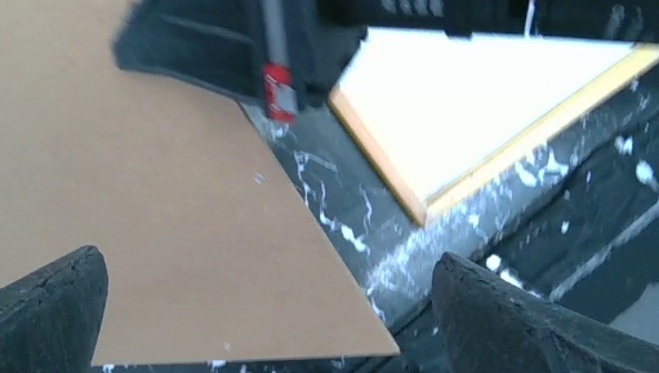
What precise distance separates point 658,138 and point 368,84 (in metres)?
0.278

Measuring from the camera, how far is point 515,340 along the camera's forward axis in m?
0.101

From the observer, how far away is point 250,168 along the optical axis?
0.243m

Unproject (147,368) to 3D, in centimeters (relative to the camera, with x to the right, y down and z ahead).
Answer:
(-17.1, 17.0, 50.7)

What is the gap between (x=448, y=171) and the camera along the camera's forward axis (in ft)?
1.714

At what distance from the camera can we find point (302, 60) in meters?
0.164

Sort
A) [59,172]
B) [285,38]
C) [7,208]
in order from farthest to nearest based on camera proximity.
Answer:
[7,208]
[59,172]
[285,38]

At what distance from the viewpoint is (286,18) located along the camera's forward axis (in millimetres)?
158

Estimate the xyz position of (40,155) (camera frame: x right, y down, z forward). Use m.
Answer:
(-0.155, -0.017, 0.286)

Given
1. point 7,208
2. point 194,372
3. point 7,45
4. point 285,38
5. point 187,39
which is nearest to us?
point 285,38

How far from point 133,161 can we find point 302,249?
3.65 inches

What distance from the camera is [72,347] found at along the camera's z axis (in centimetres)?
11.9

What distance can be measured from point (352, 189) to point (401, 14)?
37.1 centimetres

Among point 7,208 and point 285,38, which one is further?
point 7,208

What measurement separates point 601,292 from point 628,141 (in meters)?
0.143

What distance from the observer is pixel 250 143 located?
0.771 feet

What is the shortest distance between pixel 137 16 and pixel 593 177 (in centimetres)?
47.0

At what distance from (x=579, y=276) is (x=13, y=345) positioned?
0.534m

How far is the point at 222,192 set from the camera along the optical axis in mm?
258

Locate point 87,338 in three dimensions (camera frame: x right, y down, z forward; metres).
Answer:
(-0.058, 0.036, 0.128)

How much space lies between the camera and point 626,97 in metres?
0.549

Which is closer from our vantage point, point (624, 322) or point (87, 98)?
point (87, 98)

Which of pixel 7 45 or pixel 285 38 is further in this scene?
pixel 7 45
